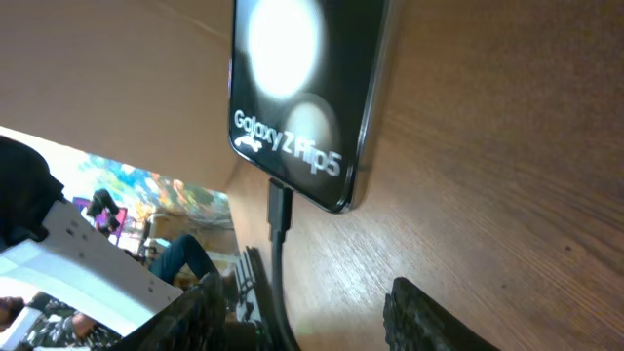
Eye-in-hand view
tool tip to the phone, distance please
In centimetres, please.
About 7.2 centimetres.
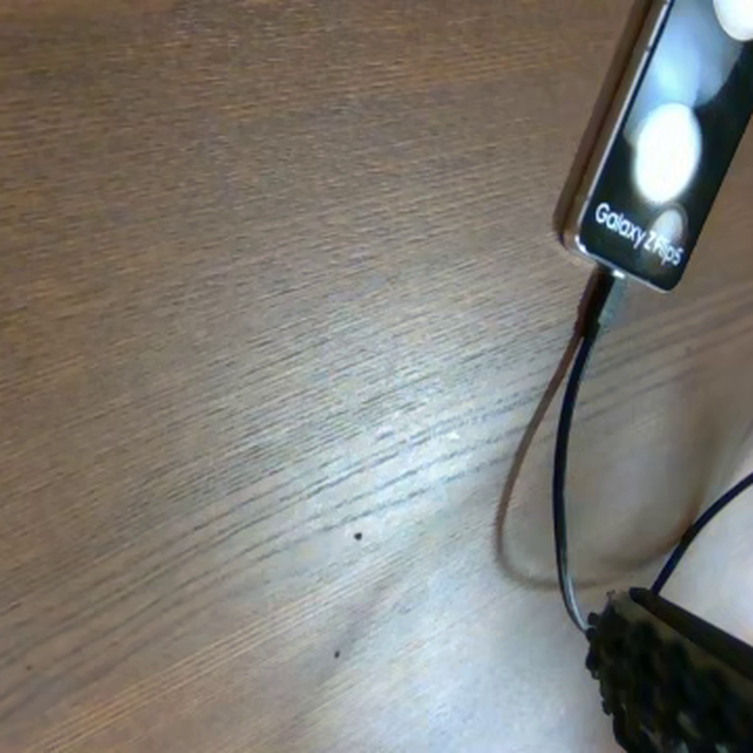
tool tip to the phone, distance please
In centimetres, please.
About 25.3 centimetres.
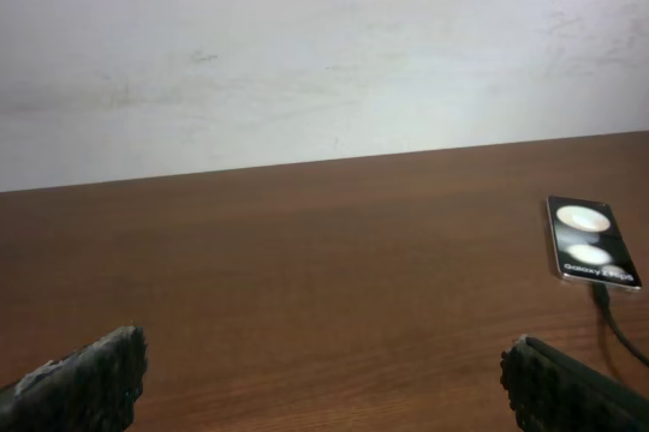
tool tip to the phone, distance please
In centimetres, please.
About 42.7 centimetres.
